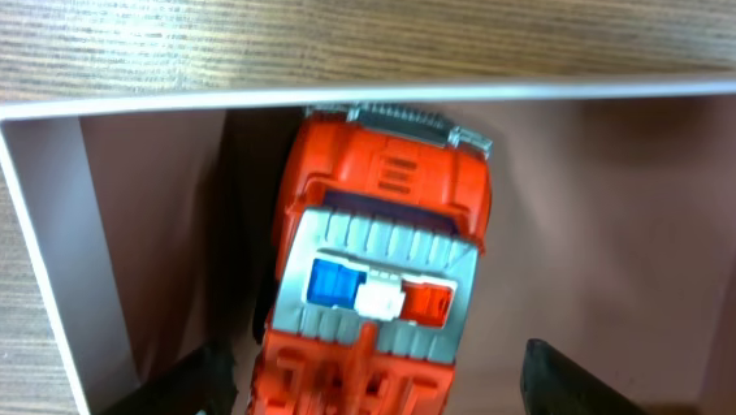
front-most of pixel (350,401), pixel (138,26): pixel (350,401)
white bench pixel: white bench not found
pixel (529,190) distance from lens: 5.9 in
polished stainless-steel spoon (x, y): not found
pixel of the red toy fire truck: (380,236)
